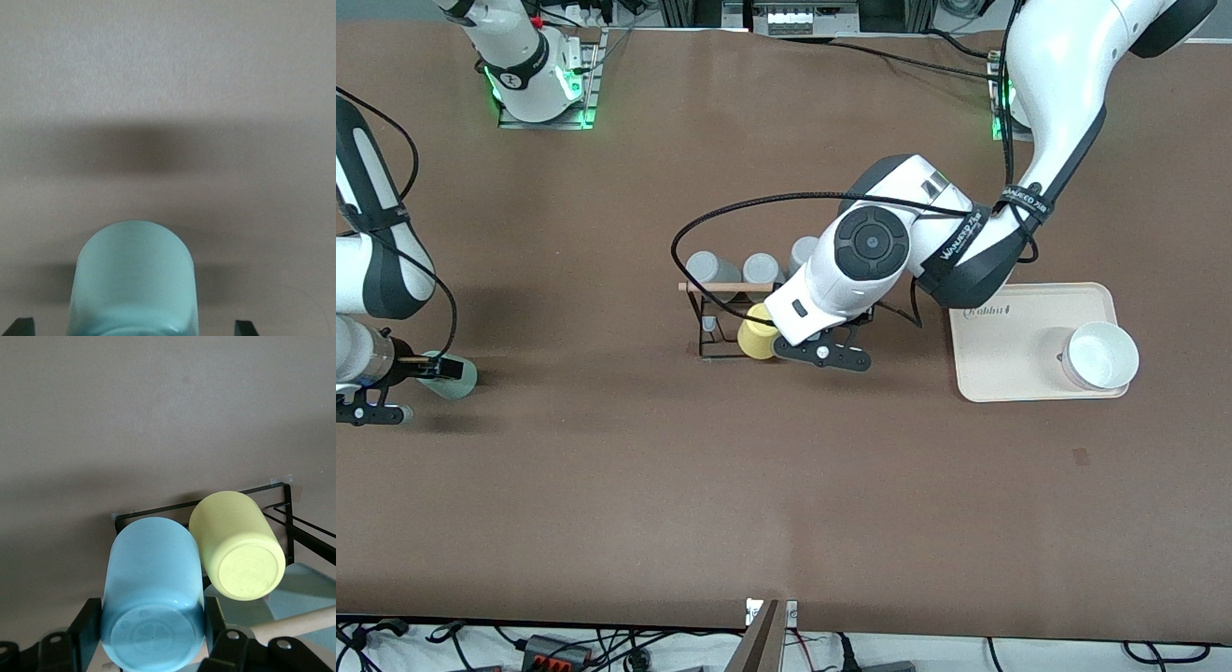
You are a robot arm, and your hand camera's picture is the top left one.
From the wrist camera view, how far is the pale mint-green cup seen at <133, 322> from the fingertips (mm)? It measures 37 mm.
